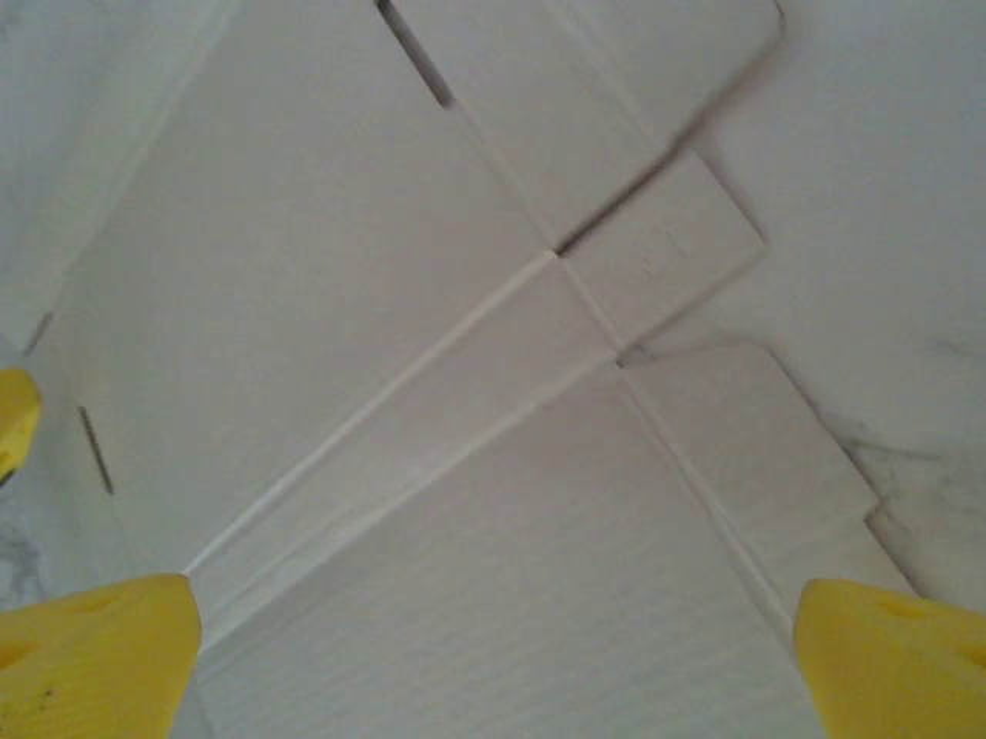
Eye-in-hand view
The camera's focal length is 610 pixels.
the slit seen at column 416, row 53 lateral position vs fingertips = Left 2.1 centimeters
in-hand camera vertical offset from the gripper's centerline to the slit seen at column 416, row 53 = Up 8.2 centimeters
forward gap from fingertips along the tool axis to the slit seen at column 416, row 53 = 9.9 centimeters
